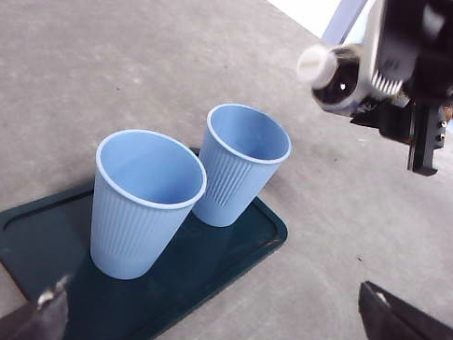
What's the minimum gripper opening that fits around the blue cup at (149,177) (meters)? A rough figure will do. roughly 0.07 m
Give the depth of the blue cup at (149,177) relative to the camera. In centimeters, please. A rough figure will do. About 37 cm from the camera.
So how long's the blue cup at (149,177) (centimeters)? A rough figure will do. Maybe 12 cm.
